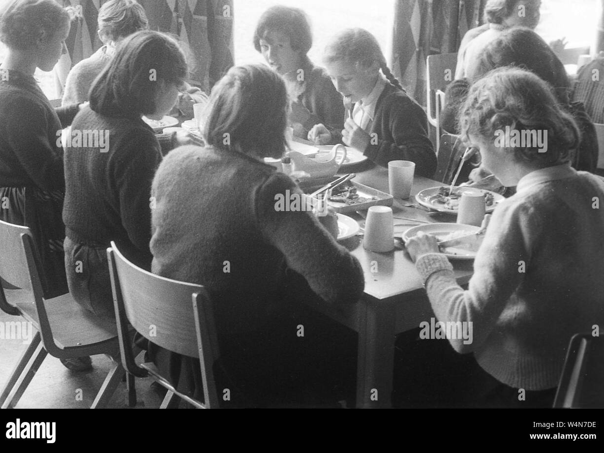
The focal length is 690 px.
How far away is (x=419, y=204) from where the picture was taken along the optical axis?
189cm

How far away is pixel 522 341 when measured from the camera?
130cm

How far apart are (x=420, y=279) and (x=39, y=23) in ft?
4.59

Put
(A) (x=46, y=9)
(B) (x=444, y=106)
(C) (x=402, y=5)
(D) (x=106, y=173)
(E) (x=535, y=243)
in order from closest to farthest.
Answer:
(E) (x=535, y=243) < (D) (x=106, y=173) < (A) (x=46, y=9) < (B) (x=444, y=106) < (C) (x=402, y=5)

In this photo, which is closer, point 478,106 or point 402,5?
point 478,106

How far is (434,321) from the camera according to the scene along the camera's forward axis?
1.46 metres

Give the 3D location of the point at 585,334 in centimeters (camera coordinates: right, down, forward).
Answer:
(41, 16, 100)

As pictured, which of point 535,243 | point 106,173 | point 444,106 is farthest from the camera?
point 444,106

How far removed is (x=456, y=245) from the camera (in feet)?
5.15

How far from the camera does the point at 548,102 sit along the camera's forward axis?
50.3 inches

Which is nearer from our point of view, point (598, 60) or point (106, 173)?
point (106, 173)

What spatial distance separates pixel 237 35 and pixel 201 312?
2534 millimetres

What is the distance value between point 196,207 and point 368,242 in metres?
0.42

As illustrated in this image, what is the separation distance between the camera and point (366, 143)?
90.3 inches

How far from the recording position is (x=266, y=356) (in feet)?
5.02

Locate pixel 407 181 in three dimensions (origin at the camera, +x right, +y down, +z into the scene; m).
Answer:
(0.30, -0.13, 1.94)

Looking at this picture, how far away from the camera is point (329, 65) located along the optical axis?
2.42 m

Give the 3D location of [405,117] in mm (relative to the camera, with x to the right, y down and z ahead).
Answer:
(355, -375, 2354)

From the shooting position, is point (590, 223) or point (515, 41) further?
point (515, 41)

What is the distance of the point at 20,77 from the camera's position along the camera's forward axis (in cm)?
204

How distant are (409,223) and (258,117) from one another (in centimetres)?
55

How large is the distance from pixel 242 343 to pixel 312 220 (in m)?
0.35

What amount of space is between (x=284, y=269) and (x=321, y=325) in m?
0.20
